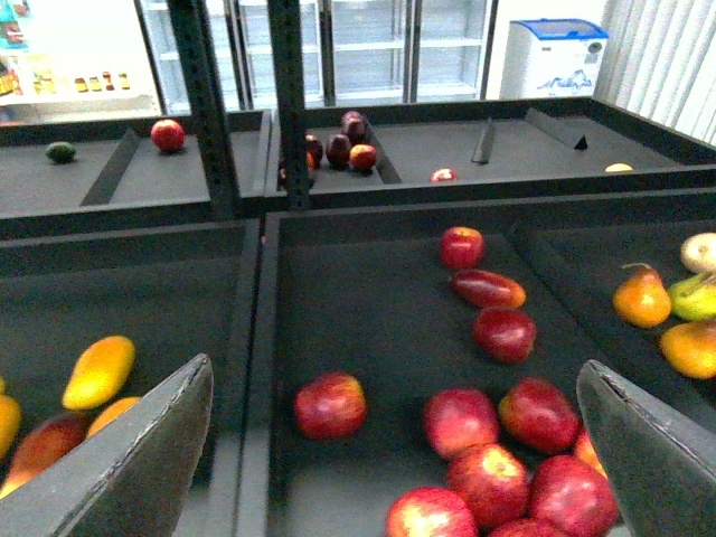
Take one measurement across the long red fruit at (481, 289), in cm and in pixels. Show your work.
Physical size ≈ 11.6 cm
Edge pixels: (453, 289), (523, 289)
Size in the image = 523 - 453 = 70 px
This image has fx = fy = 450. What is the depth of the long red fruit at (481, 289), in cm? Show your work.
Depth = focal length · physical size / size in the image = 450 · 11.6 / 70 = 74.6 cm
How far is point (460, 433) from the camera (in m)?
0.500
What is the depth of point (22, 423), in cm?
56.9
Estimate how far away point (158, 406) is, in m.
0.079
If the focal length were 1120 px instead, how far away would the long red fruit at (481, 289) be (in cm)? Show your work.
Depth = focal length · physical size / size in the image = 1120 · 11.6 / 70 = 185.6 cm
